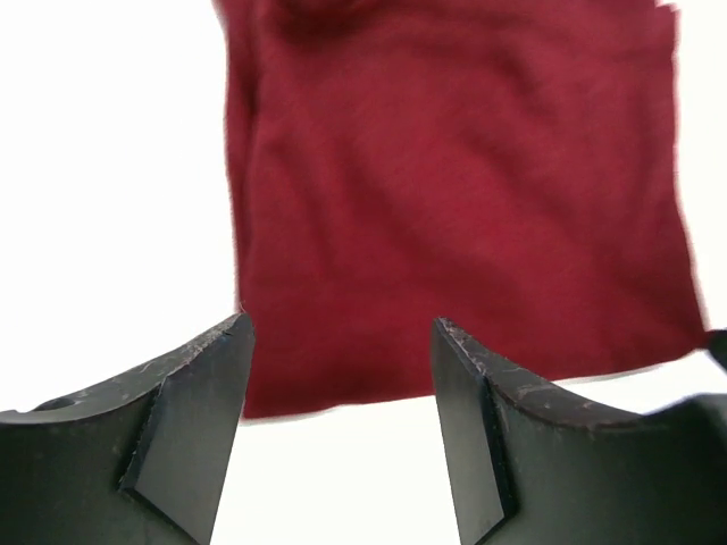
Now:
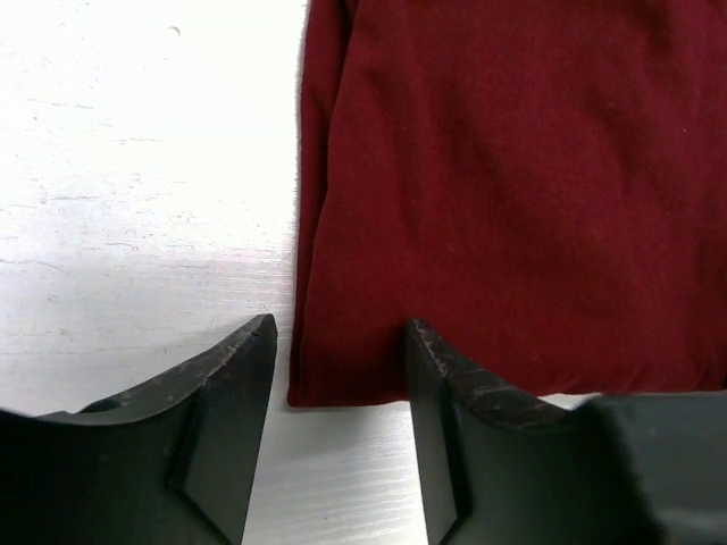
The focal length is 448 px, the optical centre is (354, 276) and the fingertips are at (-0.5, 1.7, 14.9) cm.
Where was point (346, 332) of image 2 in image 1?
[279, 357]
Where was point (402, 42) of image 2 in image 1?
[297, 116]
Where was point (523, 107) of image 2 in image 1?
[409, 152]
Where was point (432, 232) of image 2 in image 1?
[343, 264]
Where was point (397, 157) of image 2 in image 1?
[304, 206]
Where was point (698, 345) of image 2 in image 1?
[604, 333]
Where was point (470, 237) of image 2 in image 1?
[378, 265]
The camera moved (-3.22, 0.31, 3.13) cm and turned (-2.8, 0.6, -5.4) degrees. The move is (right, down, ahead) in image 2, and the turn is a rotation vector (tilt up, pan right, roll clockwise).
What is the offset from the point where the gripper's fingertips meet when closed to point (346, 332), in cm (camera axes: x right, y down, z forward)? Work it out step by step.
Match in image 1: (279, 357)
Lens distortion: small
Corrected for the turn = (279, 357) rotated by (2.8, -0.6, 5.4) degrees = (269, 327)
Shift in x = 269 - 346 = -77 px
Pixels from centre = 269 - 354 = -85 px
Depth = (focal length · move right - pixels from centre · move ahead) / shift = (448 · (-3.22) - (-85) · 3.13) / (-77) = (-1442.56 - (-266.05)) / (-77) = -1176.51 / (-77) = 15.3 cm
Right of the camera = (x - centre x) · depth / focal length = (346 - 354) · 15.3 / 448 = -0.3 cm
Down from the camera = (y - centre y) · depth / focal length = (332 - 276) · 15.3 / 448 = 1.9 cm
Offset = (right, down, depth) - fingertips = (-0.3, 1.9, 15.3) - (-0.5, 1.7, 14.9) = (0.2, 0.2, 0.4) cm
Would the fingertips close on that exact spot? yes
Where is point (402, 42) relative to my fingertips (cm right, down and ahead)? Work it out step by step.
Match in image 1: (297, 116)
Lens distortion: small
Corrected for the turn = (297, 116) rotated by (2.8, -0.6, 5.4) degrees = (308, 86)
Shift in x = 308 - 402 = -94 px
Pixels from centre = 308 - 354 = -46 px
Depth = (focal length · move right - pixels from centre · move ahead) / shift = (448 · (-3.22) - (-46) · 3.13) / (-94) = (-1442.56 - (-143.98)) / (-94) = -1298.58 / (-94) = 13.8 cm
Right of the camera = (x - centre x) · depth / focal length = (402 - 354) · 13.8 / 448 = 1.5 cm
Down from the camera = (y - centre y) · depth / focal length = (42 - 276) · 13.8 / 448 = -7.2 cm
Offset = (right, down, depth) - fingertips = (1.5, -7.2, 13.8) - (-0.5, 1.7, 14.9) = (2.0, -8.9, -1.1) cm
Would the fingertips close on that exact spot? no
